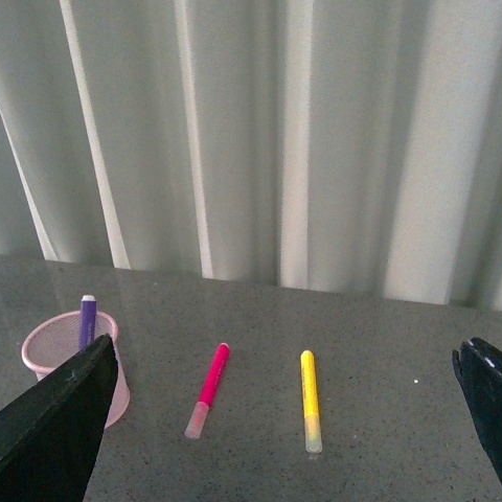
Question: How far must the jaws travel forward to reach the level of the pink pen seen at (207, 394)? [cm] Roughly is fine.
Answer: About 25 cm

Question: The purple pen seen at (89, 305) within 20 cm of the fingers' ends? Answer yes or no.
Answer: No

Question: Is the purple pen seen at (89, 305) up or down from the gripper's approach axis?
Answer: Down

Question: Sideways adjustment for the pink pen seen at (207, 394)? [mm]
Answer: 51 mm left

